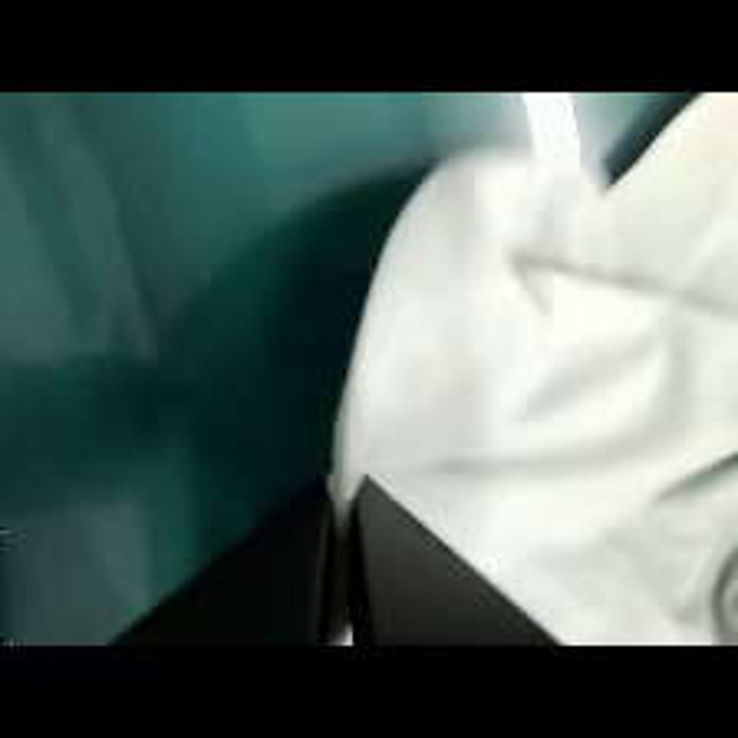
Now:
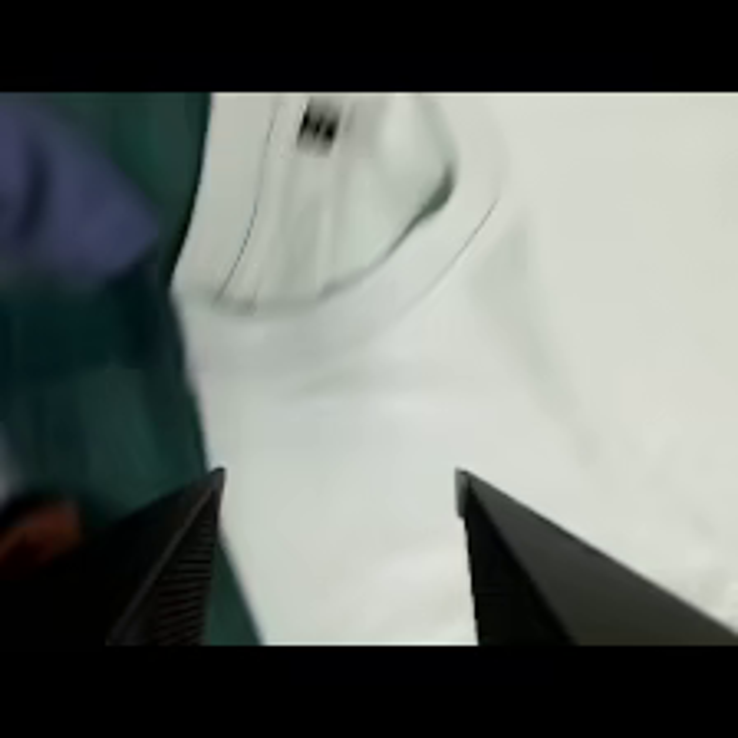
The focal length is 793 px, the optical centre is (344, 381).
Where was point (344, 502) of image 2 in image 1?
out of view
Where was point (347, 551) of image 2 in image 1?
out of view
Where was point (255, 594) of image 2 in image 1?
out of view
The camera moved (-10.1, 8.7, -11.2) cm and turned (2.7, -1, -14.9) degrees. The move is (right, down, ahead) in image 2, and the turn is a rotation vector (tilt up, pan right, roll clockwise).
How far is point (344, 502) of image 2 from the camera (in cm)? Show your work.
Match in image 1: out of view, so can't triangulate
Depth ≈ 34.6 cm
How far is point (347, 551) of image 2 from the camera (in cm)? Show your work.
Match in image 1: out of view, so can't triangulate
Depth ≈ 35.1 cm
